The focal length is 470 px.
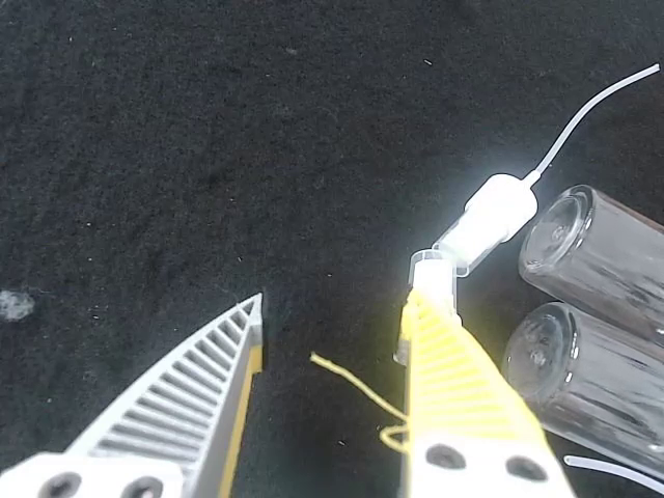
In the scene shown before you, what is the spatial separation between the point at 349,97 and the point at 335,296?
91 millimetres

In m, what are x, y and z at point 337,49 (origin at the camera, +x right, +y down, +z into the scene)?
(0.008, -0.089, 0.218)

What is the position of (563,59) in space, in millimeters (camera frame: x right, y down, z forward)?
(127, -94, 245)

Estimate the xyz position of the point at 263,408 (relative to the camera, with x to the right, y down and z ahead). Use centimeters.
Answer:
(-1.9, 5.6, 15.8)

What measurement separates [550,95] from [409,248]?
0.385 feet

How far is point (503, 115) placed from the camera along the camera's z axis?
0.223 metres

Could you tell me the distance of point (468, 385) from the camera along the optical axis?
98mm

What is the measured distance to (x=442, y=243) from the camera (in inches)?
7.15

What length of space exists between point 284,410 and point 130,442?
3.47 inches

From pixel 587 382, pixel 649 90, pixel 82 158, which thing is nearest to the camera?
pixel 587 382

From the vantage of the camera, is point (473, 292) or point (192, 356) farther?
point (473, 292)

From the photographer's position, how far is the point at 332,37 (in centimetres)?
22.0

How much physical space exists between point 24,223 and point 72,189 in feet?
0.064

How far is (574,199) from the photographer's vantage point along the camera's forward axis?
172 millimetres

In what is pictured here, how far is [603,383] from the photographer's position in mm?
141

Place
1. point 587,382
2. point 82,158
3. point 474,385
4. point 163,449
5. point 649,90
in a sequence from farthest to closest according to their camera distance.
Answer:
point 649,90 → point 82,158 → point 587,382 → point 474,385 → point 163,449

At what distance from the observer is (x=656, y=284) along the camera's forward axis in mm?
160

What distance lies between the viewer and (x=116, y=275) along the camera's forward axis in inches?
6.44

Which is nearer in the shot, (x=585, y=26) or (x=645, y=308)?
(x=645, y=308)

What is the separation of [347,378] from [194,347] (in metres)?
0.077

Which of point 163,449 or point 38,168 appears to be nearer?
point 163,449

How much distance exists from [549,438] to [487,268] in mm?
65

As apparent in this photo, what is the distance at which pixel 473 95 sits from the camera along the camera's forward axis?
22.4cm
